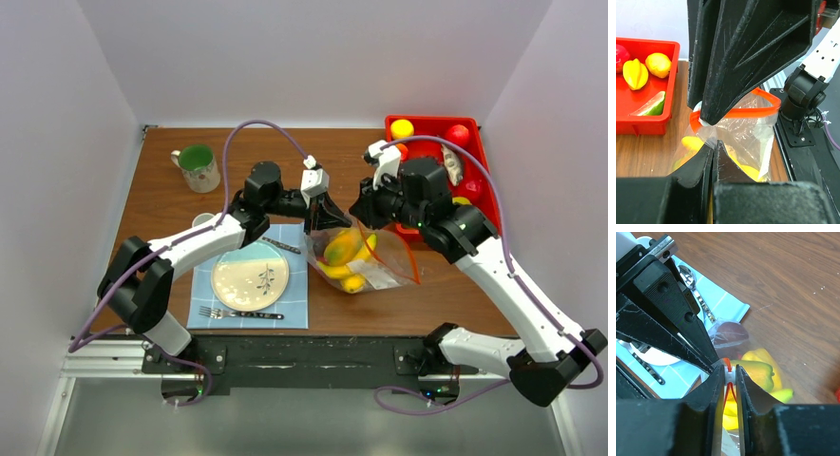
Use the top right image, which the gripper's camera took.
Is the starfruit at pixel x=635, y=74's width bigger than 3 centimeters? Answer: yes
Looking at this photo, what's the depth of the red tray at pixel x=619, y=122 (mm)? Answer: about 339 millimeters
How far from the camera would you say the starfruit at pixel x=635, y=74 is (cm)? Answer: about 45.8 centimeters
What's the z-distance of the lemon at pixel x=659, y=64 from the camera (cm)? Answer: about 48.9 centimeters
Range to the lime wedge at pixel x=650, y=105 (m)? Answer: about 0.417 meters
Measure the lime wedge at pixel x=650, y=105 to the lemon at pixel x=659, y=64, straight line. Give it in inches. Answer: about 5.3 inches
